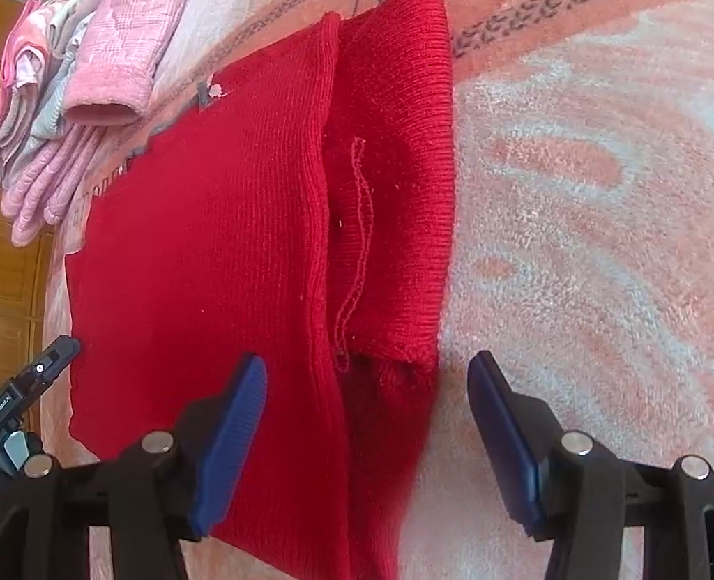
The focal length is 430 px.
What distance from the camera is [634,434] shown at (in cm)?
9.0

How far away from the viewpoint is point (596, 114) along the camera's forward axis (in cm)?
10.6

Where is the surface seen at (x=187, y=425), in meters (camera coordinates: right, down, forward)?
(-0.038, 0.031, 0.087)

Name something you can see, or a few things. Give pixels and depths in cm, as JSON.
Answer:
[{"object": "pink blanket", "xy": [677, 231], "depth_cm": 8.9}]

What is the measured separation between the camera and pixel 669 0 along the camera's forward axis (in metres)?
0.086

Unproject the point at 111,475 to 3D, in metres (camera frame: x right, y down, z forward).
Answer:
(-0.047, 0.036, 0.067)

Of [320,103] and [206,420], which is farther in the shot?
[320,103]

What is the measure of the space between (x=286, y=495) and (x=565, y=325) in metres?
0.117

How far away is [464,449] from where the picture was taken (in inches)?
4.88

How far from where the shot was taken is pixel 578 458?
70 millimetres

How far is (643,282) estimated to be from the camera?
9.4 centimetres

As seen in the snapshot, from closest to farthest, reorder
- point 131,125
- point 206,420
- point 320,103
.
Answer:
point 206,420 → point 320,103 → point 131,125

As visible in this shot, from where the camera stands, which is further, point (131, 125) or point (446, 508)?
point (131, 125)

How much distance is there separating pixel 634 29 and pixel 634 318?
0.302ft

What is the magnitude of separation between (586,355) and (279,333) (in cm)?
10.6

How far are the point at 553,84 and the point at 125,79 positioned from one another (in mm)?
400

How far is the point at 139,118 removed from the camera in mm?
383

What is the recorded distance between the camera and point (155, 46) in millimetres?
363
